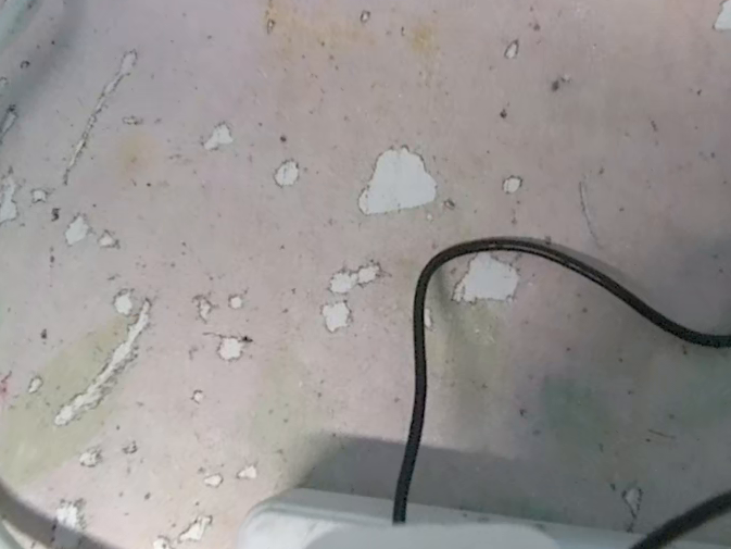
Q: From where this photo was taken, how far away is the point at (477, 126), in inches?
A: Approximately 7.9 in.
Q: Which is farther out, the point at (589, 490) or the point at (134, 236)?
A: I'd go with the point at (134, 236).
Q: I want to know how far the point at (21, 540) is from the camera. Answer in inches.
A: Somewhere near 8.2 in.
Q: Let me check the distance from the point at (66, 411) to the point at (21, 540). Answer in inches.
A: Around 1.4 in, point to point.
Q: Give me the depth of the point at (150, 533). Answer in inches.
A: Depth: 7.9 in.
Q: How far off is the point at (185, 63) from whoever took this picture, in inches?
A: The point at (185, 63) sits about 8.8 in away.
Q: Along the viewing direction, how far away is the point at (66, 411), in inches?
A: It's roughly 8.3 in from the lens.
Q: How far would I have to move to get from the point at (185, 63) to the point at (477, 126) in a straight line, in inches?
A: Close to 3.5 in.
